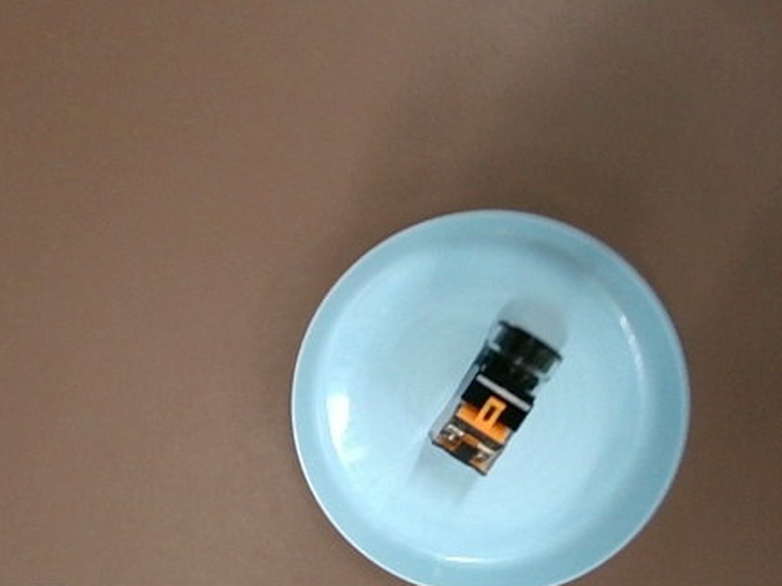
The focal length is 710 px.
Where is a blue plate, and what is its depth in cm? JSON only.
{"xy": [588, 467], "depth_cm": 34.6}
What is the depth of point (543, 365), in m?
0.32
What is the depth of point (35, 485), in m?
0.38
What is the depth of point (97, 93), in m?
0.36
